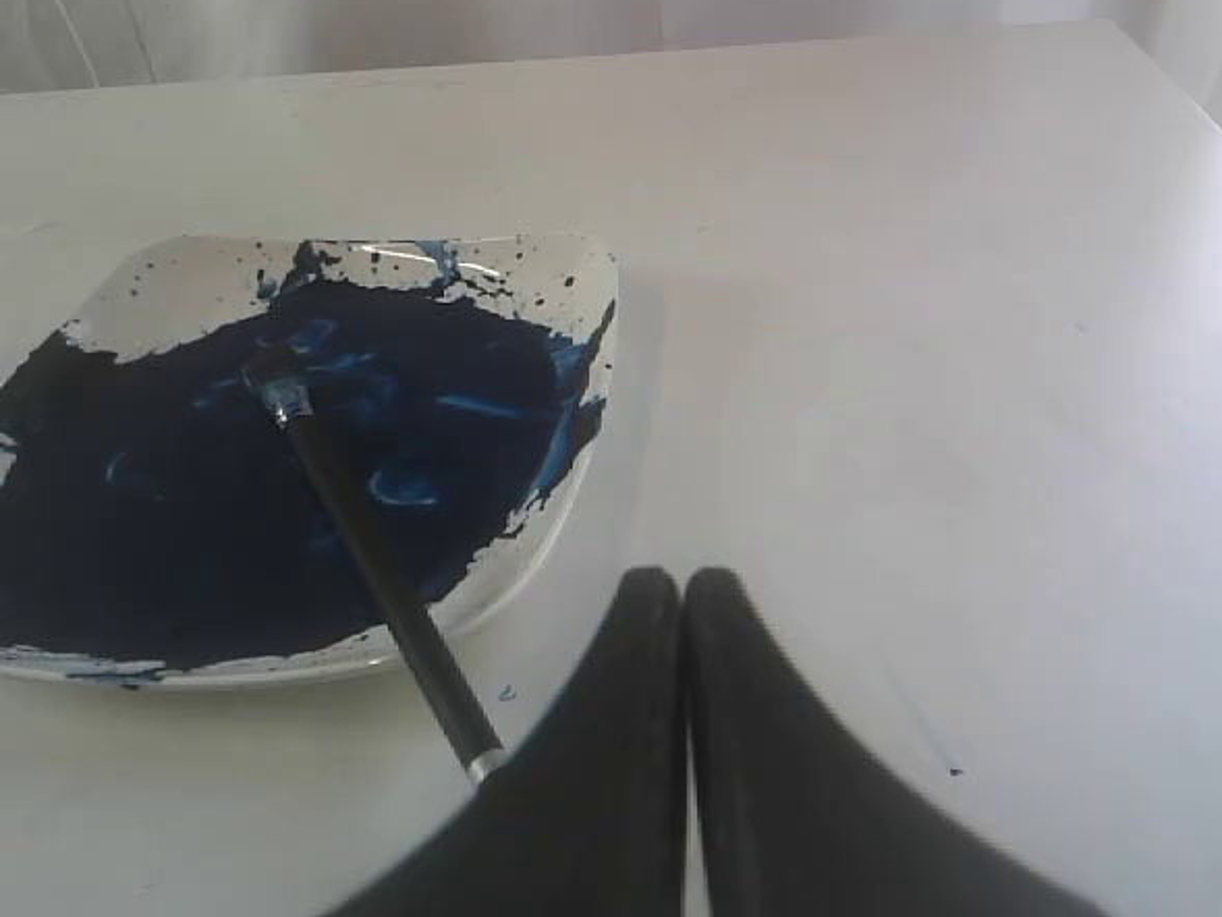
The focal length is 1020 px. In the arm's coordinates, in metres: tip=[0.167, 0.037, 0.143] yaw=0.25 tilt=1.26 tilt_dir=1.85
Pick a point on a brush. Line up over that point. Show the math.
Brush: pixel (370, 532)
Going straight down, the gripper lands: below the picture
Offset right in the picture ≈ -0.107 m
Offset up in the picture ≈ 0.164 m
Picture right, in the arm's axes = (cos(yaw), sin(yaw)) = (cos(0.25), sin(0.25)) = (0.969, 0.247)
Picture up, in the arm's axes = (-sin(yaw), cos(yaw)) = (-0.247, 0.969)
Move = offset right × picture right + offset up × picture up = -0.107 × (0.969, 0.247) + 0.164 × (-0.247, 0.969) = (-0.144, 0.132) m
Goal = tip + move = (0.167, 0.037) + (-0.144, 0.132) = (0.023, 0.169) m
Distance to move = √((-0.144)² + 0.132²) = 0.195 m
Lined up before the move (within 0.02 m)? 0.195 ≥ 0.02, so no
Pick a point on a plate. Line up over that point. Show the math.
Plate: pixel (189, 264)
Going straight down, the gripper lands: below the picture
Offset right in the picture ≈ -0.225 m
Offset up in the picture ≈ 0.329 m
Picture right, in the arm's axes = (cos(yaw), sin(yaw)) = (cos(0.25), sin(0.25)) = (0.969, 0.247)
Picture up, in the arm's axes = (-sin(yaw), cos(yaw)) = (-0.247, 0.969)
Move = offset right × picture right + offset up × picture up = -0.225 × (0.969, 0.247) + 0.329 × (-0.247, 0.969) = (-0.299, 0.263) m
Goal = tip + move = (0.167, 0.037) + (-0.299, 0.263) = (-0.132, 0.300) m
Distance to move = √((-0.299)² + 0.263²) = 0.398 m
Lined up before the move (within 0.02 m)? 0.398 ≥ 0.02, so no
